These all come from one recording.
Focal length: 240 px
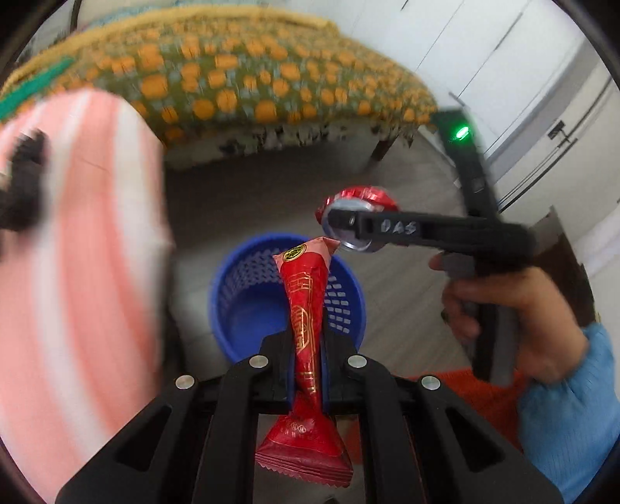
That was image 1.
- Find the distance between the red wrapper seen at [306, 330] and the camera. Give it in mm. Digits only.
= 98
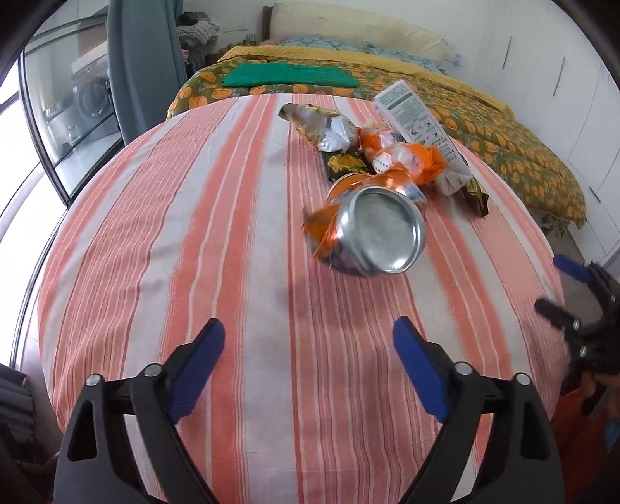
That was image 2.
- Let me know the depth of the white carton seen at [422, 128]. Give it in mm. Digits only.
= 173
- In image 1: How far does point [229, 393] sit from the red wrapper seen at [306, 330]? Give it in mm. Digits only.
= 45
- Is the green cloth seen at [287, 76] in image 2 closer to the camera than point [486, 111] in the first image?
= Yes
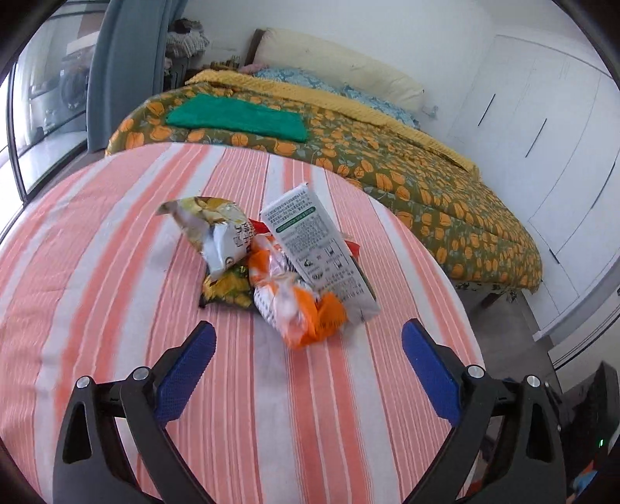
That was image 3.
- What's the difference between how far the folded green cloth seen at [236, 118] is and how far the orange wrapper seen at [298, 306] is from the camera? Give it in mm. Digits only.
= 329
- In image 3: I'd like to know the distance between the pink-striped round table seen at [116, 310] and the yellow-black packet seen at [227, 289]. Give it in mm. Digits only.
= 102
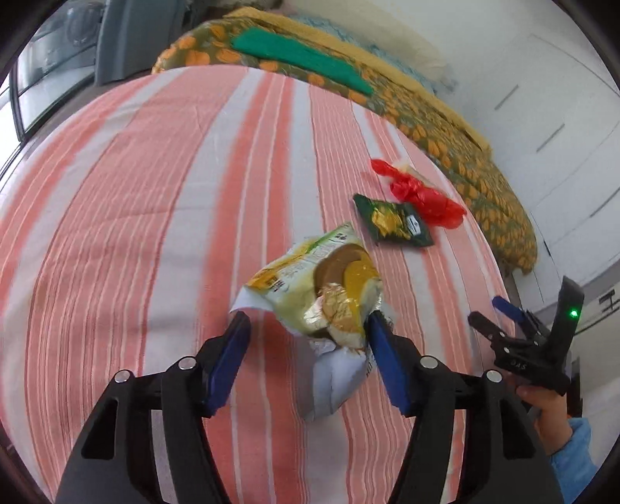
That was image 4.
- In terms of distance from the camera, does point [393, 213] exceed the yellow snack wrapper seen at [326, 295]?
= Yes
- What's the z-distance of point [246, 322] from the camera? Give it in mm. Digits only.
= 108
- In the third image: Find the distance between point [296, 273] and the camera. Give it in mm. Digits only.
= 171
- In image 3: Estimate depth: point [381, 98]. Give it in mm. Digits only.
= 1776
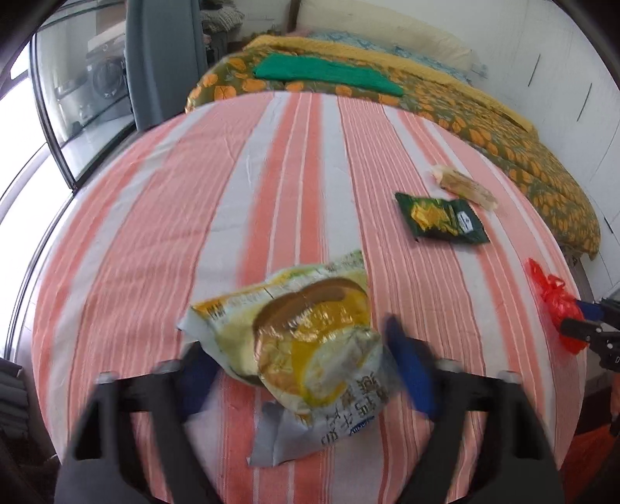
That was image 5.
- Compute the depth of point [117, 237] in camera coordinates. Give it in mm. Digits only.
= 139
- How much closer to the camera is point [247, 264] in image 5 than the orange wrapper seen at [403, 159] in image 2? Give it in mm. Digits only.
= 30
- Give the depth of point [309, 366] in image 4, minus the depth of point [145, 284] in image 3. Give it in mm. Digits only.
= -49
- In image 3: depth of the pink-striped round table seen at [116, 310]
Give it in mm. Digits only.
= 145
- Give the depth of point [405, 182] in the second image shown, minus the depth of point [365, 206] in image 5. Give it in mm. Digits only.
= -51
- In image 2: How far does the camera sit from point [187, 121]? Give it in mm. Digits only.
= 303
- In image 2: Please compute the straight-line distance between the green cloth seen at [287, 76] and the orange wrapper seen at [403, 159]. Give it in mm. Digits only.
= 499
